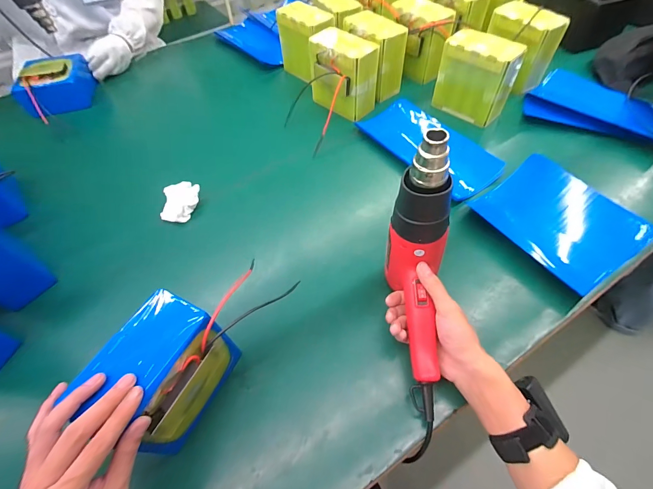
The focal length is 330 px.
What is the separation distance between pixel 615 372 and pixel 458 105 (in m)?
1.151

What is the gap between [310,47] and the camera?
69.3 centimetres

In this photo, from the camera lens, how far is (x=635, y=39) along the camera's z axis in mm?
732

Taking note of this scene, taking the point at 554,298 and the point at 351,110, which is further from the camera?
the point at 351,110

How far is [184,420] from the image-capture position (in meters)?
0.363

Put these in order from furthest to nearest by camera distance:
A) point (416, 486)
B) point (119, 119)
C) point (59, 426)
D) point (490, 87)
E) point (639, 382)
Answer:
point (639, 382) → point (416, 486) → point (119, 119) → point (490, 87) → point (59, 426)

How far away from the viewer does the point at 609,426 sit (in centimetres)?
108.0

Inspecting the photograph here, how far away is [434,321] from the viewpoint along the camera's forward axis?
397 millimetres

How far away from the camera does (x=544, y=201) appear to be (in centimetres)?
58.2

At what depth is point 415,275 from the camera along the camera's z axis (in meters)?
0.410

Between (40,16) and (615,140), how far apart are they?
125.5cm

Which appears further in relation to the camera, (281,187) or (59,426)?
(281,187)

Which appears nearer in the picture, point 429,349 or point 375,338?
point 429,349

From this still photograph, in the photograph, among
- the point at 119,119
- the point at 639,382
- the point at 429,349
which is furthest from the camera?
the point at 639,382

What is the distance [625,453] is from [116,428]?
1.433 m

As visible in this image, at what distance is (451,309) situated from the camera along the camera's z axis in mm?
385

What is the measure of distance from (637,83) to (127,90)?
126.1 cm

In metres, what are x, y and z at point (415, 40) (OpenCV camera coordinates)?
(0.204, -0.471, 0.751)

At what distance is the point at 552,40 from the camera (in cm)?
69.3

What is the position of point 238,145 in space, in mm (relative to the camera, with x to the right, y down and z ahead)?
(-202, -228, 750)

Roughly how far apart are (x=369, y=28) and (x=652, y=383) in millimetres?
1430

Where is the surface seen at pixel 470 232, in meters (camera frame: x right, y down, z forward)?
(0.253, -0.021, 0.571)

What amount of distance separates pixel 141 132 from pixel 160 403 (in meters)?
0.735
